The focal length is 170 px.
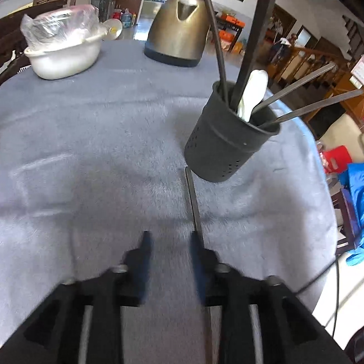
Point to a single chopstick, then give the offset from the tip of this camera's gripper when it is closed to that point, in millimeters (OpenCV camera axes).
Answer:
(193, 202), offset (22, -22, 50)

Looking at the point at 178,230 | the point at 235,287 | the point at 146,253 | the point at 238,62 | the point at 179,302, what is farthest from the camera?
the point at 238,62

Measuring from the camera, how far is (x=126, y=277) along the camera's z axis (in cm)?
7.2

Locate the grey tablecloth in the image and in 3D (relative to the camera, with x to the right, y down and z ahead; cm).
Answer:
(101,134), at (-9.4, -5.8, 18.3)

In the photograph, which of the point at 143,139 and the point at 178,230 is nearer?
the point at 178,230

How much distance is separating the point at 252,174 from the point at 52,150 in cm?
25.9

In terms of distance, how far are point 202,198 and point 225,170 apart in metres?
0.04

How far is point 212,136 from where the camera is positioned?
0.493 ft

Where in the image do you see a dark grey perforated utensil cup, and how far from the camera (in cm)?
(228, 143), 14.4 cm

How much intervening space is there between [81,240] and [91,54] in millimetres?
334

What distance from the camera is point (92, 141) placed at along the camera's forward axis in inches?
6.90

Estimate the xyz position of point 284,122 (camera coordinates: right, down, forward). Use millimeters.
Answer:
(265, -155, 368)

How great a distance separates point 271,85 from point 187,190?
3099 mm

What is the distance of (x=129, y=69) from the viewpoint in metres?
0.28

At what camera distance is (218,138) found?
14.7cm

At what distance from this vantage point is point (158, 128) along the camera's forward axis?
8.39 inches

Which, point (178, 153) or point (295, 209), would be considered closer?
point (178, 153)

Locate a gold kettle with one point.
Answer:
(177, 28)

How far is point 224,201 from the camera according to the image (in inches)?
7.50

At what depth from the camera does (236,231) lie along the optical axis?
17.6 centimetres

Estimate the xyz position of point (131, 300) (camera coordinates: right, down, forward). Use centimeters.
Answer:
(-2.2, 5.3, 6.1)

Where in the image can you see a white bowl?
(63, 56)

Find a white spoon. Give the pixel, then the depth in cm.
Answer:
[252,92], 14.0 cm
